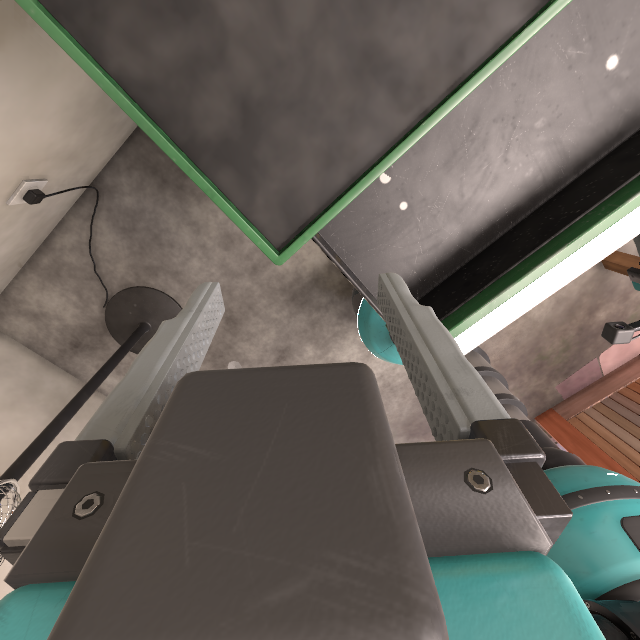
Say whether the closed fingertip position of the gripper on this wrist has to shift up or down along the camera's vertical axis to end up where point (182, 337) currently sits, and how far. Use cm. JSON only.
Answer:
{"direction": "down", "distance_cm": 2.1}

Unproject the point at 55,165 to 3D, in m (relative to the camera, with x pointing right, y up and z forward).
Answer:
(-0.704, 0.411, 0.851)

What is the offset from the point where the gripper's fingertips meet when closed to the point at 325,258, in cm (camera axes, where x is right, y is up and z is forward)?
(3.2, 23.3, 112.1)

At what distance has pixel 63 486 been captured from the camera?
0.067 m

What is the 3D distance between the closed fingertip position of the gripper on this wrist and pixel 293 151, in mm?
159

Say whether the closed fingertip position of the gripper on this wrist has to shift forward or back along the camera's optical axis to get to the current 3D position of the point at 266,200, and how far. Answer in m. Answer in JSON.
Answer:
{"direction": "forward", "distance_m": 0.112}

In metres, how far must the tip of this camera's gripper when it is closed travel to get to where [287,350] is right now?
1.310

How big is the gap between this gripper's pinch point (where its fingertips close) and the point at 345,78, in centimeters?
19.1

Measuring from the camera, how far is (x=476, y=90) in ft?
1.189

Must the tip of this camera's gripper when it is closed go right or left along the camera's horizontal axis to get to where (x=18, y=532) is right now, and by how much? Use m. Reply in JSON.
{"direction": "left", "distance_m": 0.046}

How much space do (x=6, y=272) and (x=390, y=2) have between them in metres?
1.471

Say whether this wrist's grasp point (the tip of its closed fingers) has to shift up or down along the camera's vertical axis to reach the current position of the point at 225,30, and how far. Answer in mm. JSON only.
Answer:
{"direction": "up", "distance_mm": 192}

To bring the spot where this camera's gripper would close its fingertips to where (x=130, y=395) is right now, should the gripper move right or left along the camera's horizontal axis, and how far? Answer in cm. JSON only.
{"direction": "left", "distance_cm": 4.4}

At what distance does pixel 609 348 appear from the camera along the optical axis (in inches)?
63.63

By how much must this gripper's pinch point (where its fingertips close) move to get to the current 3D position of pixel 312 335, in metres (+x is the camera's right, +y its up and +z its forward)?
(-0.023, -0.084, 1.270)

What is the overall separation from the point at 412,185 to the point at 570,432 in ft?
5.789

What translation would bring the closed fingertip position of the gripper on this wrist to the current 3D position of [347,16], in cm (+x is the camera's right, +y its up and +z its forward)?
(3.0, 20.4, 6.3)

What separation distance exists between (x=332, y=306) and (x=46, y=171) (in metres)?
1.002

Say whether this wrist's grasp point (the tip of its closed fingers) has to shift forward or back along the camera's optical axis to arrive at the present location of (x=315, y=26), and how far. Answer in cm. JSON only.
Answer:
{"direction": "forward", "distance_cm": 6.4}

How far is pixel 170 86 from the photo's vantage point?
239 mm
